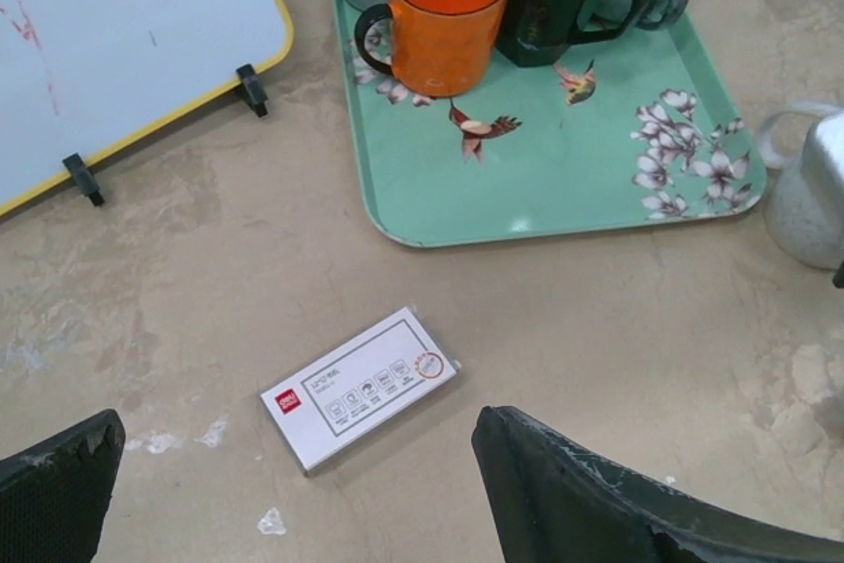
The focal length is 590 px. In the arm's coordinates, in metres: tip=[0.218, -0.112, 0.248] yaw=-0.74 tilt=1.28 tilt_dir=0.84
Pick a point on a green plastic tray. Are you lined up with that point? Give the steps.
Green plastic tray: pixel (585, 172)
Where the gripper would land, going straight down: (343, 527)
Gap right in the image ≈ 0.191 m
Gap up in the image ≈ 0.262 m
Image right, in the arm's axes = (cos(yaw), sin(yaw)) = (cos(-0.74), sin(-0.74)) = (0.738, -0.674)
Image up, in the arm's axes = (-sin(yaw), cos(yaw)) = (0.674, 0.738)
Move = gap right × image right + gap up × image up = 0.191 × (0.738, -0.674) + 0.262 × (0.674, 0.738) = (0.318, 0.065) m
Goal = tip + move = (0.218, -0.112) + (0.318, 0.065) = (0.536, -0.047) m
Length of the move = √(0.318² + 0.065²) = 0.325 m
Lined up (within 0.02 m)? 0.325 ≥ 0.02, so no
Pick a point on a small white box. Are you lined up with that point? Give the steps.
Small white box: pixel (387, 366)
Where the gripper would land, going straight down: (343, 527)
Gap right in the image ≈ 0.028 m
Gap up in the image ≈ 0.091 m
Image right, in the arm's axes = (cos(yaw), sin(yaw)) = (cos(-0.74), sin(-0.74)) = (0.738, -0.674)
Image up, in the arm's axes = (-sin(yaw), cos(yaw)) = (0.674, 0.738)
Move = gap right × image right + gap up × image up = 0.028 × (0.738, -0.674) + 0.091 × (0.674, 0.738) = (0.082, 0.048) m
Goal = tip + move = (0.218, -0.112) + (0.082, 0.048) = (0.300, -0.064) m
Length of the move = √(0.082² + 0.048²) = 0.095 m
Lined up (within 0.02 m)? 0.095 ≥ 0.02, so no
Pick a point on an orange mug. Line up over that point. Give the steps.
Orange mug: pixel (447, 18)
Where the gripper would land, going straight down: (343, 527)
Gap right in the image ≈ 0.078 m
Gap up in the image ≈ 0.331 m
Image right, in the arm's axes = (cos(yaw), sin(yaw)) = (cos(-0.74), sin(-0.74)) = (0.738, -0.674)
Image up, in the arm's axes = (-sin(yaw), cos(yaw)) = (0.674, 0.738)
Move = gap right × image right + gap up × image up = 0.078 × (0.738, -0.674) + 0.331 × (0.674, 0.738) = (0.281, 0.192) m
Goal = tip + move = (0.218, -0.112) + (0.281, 0.192) = (0.499, 0.080) m
Length of the move = √(0.281² + 0.192²) = 0.340 m
Lined up before the move (within 0.02 m)? 0.340 ≥ 0.02, so no
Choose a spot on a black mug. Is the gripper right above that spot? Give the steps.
Black mug: pixel (540, 32)
Where the gripper would land, going straight down: (343, 527)
Gap right in the image ≈ 0.158 m
Gap up in the image ≈ 0.362 m
Image right, in the arm's axes = (cos(yaw), sin(yaw)) = (cos(-0.74), sin(-0.74)) = (0.738, -0.674)
Image up, in the arm's axes = (-sin(yaw), cos(yaw)) = (0.674, 0.738)
Move = gap right × image right + gap up × image up = 0.158 × (0.738, -0.674) + 0.362 × (0.674, 0.738) = (0.361, 0.161) m
Goal = tip + move = (0.218, -0.112) + (0.361, 0.161) = (0.579, 0.049) m
Length of the move = √(0.361² + 0.161²) = 0.395 m
Lined up (within 0.02 m)? 0.395 ≥ 0.02, so no
